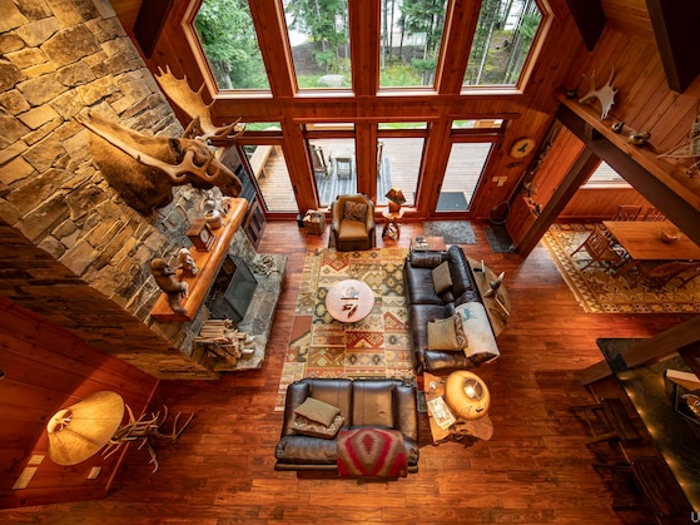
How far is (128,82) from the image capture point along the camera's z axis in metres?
2.99

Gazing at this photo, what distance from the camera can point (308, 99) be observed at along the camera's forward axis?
458cm

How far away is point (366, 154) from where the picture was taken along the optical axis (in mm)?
5360

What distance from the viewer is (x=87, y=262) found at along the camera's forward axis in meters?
2.47

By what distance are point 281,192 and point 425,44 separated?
4.34 m

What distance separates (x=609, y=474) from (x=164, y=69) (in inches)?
325

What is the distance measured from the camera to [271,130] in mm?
5074

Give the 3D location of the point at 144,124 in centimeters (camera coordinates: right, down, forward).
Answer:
(-223, -151, 314)

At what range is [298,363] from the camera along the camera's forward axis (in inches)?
173

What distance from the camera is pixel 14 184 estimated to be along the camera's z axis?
201 centimetres

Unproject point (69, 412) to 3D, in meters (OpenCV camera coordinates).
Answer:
(-2.48, 1.34, 2.58)

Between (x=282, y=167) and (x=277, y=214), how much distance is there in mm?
1708

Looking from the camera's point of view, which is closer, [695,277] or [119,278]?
[119,278]

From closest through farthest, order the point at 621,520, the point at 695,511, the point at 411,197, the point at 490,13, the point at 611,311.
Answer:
the point at 695,511 < the point at 621,520 < the point at 490,13 < the point at 611,311 < the point at 411,197

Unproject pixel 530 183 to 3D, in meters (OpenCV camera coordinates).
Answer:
(3.79, -1.65, 5.55)

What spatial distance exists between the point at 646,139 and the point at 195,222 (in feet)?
18.0

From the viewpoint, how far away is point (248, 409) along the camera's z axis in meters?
4.04

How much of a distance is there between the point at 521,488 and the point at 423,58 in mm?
6122

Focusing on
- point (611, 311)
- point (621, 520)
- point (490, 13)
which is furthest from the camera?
point (611, 311)

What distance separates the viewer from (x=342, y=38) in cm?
412

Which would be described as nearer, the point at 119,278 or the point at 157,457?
the point at 119,278

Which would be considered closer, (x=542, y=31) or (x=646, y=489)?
(x=646, y=489)

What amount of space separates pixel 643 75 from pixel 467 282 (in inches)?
130
